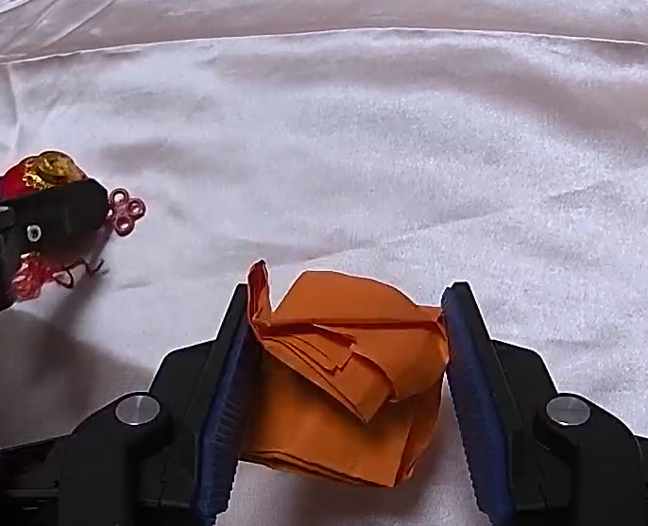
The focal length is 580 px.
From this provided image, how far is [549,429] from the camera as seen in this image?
0.077 metres

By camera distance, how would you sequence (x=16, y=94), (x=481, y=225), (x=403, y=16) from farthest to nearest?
(x=16, y=94) → (x=403, y=16) → (x=481, y=225)

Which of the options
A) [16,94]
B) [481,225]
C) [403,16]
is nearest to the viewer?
[481,225]

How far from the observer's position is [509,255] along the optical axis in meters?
0.158

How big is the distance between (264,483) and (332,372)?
2.37 inches

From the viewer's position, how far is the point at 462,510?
0.132 meters

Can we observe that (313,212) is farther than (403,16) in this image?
No

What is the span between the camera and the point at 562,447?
2.94 inches

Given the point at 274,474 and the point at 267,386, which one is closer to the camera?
the point at 267,386

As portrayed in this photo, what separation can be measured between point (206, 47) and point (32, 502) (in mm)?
206

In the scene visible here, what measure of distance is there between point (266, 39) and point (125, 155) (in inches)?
2.96

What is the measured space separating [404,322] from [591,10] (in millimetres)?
157

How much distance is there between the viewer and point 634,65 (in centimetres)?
17.3

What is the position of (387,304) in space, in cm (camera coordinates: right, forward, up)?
(1.2, 11.3, -0.8)

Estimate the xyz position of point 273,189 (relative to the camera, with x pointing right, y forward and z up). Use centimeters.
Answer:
(-1.7, 19.1, 2.4)

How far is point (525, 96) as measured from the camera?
18.0cm

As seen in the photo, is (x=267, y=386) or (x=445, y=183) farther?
(x=445, y=183)

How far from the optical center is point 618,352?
0.137 m

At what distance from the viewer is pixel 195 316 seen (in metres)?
0.177

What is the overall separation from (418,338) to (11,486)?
0.253 feet

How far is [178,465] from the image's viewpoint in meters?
0.079

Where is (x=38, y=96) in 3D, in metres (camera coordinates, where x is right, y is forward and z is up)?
(-0.144, 0.256, 0.077)

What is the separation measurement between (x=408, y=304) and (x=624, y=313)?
0.226 feet
